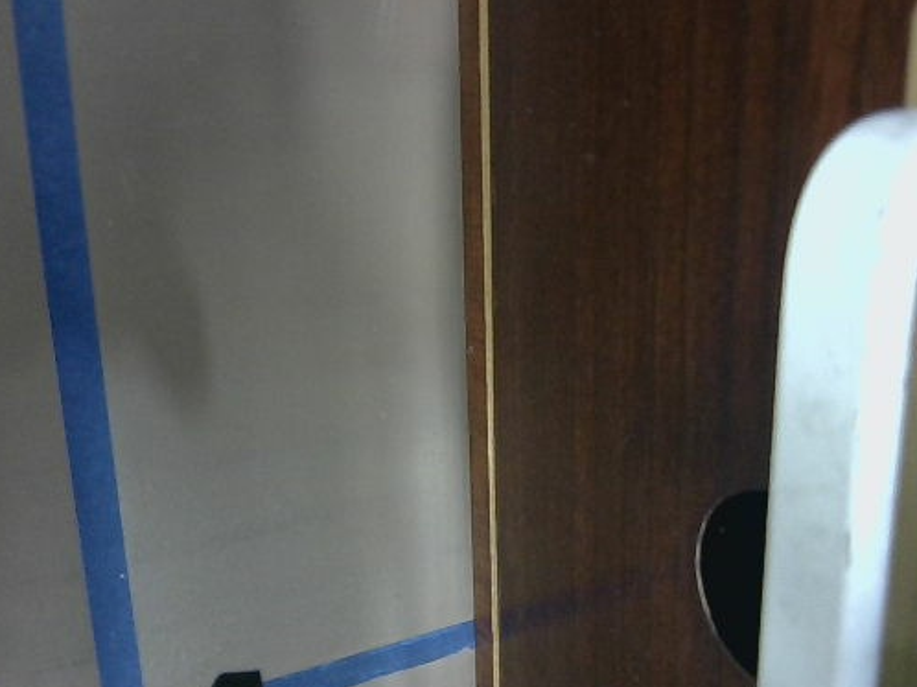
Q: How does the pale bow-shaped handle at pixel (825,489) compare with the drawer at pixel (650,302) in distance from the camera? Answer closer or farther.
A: closer
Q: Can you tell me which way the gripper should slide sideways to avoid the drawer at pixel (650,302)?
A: left
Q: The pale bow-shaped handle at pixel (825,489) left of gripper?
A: nope
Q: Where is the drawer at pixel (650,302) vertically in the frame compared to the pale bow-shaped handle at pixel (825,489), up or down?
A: up
